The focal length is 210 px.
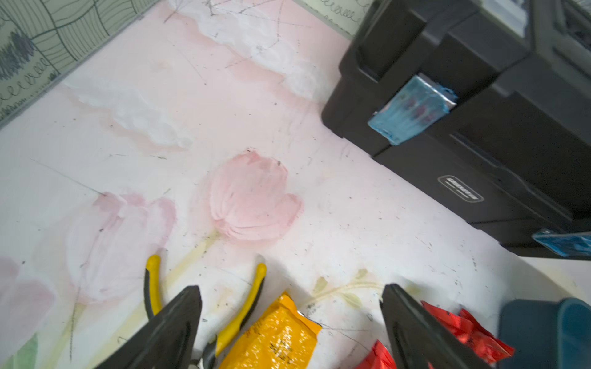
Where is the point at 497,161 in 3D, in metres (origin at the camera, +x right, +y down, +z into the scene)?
(0.214, -0.018, 0.215)

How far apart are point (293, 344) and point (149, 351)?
16.3 centimetres

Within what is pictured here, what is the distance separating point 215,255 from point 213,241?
0.046ft

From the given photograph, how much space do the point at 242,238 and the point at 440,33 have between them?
0.818ft

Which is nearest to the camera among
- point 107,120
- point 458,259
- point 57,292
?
point 57,292

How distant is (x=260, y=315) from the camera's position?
0.217m

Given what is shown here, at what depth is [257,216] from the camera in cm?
24.5

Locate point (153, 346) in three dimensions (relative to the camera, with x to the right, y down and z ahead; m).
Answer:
(-0.044, 0.049, 0.065)

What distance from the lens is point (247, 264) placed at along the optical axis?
22.7 centimetres

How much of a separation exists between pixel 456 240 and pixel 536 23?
0.841 ft

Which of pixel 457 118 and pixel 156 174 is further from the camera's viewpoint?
pixel 156 174

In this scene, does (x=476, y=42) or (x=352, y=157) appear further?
(x=352, y=157)

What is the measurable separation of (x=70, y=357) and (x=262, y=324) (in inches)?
6.21

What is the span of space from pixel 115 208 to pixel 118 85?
0.140 metres

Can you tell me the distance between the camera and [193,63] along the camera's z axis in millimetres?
283

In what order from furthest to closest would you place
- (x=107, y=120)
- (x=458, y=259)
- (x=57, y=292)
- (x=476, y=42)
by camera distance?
1. (x=458, y=259)
2. (x=107, y=120)
3. (x=57, y=292)
4. (x=476, y=42)

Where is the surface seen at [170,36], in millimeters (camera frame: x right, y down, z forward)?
(-167, -185, 285)

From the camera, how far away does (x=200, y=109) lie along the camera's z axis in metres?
0.266

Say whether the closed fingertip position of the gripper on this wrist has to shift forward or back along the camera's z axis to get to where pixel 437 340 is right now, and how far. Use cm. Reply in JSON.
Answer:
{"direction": "back", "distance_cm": 3.2}

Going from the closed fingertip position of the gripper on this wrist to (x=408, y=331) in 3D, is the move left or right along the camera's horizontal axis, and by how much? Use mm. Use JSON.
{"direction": "right", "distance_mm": 44}

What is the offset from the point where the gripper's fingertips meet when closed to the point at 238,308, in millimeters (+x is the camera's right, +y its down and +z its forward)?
(-55, 74, 118)

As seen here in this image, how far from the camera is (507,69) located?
0.160 meters

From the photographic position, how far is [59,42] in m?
0.254

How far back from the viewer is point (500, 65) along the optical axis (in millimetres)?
160

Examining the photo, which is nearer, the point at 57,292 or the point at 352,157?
the point at 57,292

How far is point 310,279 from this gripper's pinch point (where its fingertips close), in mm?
158

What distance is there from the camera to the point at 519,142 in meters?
0.193
